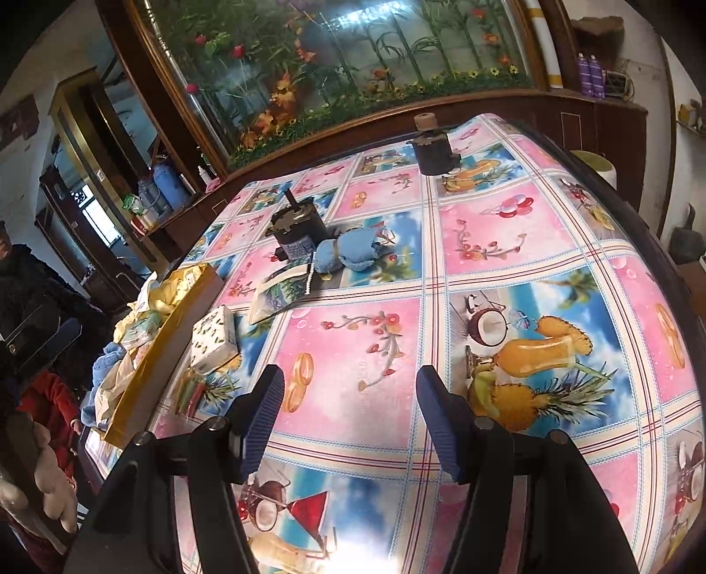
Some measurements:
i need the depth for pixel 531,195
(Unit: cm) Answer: approximately 23.0 cm
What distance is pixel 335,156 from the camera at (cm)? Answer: approximately 60.9 cm
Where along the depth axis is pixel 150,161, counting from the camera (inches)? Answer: approximately 63.6 in
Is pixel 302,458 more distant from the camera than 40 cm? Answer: no
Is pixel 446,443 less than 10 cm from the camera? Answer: yes
